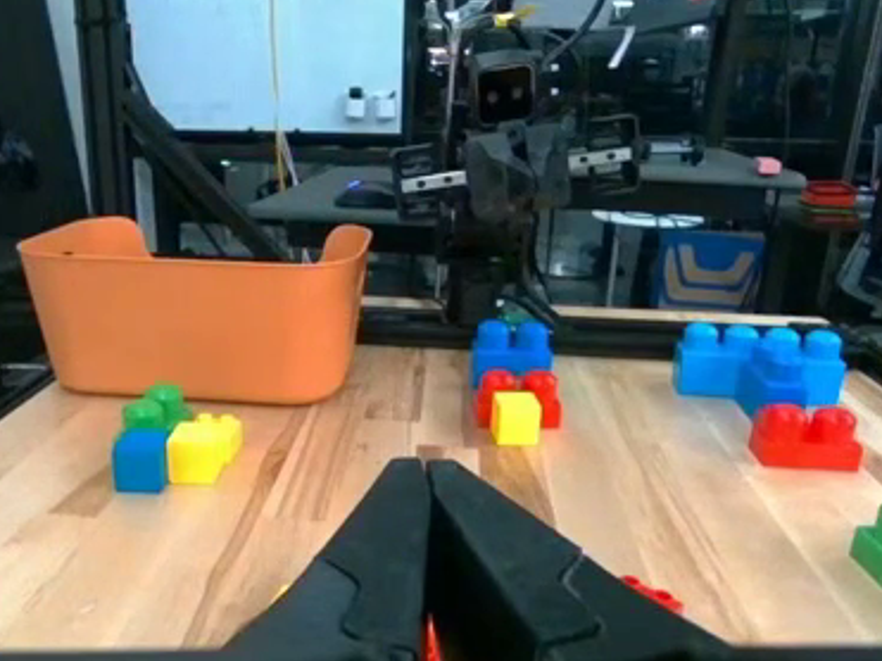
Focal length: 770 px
If this photo were flipped left-to-right, on which side would the blue two-stud block seen at (707, 357) appear, right or left?
left
If you covered the half of the photo that doesn't show the red block seen at (797, 441), which half would stay visible, right or left?
right
Pulling the blue two-stud block seen at (707, 357) toward the side edge of the photo it's farthest from: right or left?
left
